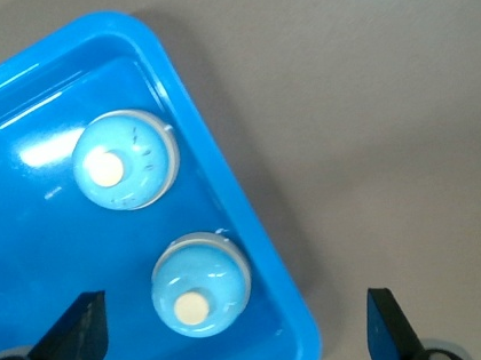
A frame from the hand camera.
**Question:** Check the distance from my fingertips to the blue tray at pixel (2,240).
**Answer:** 8.6 in

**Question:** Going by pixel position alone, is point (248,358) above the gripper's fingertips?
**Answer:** no

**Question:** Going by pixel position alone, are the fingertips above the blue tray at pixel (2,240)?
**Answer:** no

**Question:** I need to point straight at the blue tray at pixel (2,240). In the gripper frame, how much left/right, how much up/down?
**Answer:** 6.6 in left / 1.1 in down

